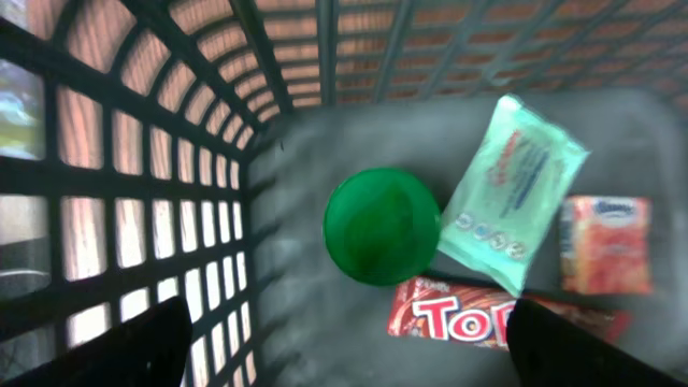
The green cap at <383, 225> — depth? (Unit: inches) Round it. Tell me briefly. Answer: From the lens, the green cap at <383, 225> is about 7in away.
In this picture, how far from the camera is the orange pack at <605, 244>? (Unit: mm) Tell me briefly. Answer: From where the picture was taken, the orange pack at <605, 244> is about 255mm away.
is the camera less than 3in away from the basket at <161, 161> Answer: No
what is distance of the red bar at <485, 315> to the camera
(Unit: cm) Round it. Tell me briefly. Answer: The camera is separated from the red bar at <485, 315> by 26cm.
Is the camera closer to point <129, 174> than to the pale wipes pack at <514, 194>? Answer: Yes
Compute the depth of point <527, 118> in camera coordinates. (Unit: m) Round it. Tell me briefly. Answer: Point <527, 118> has a depth from the camera of 0.26m.
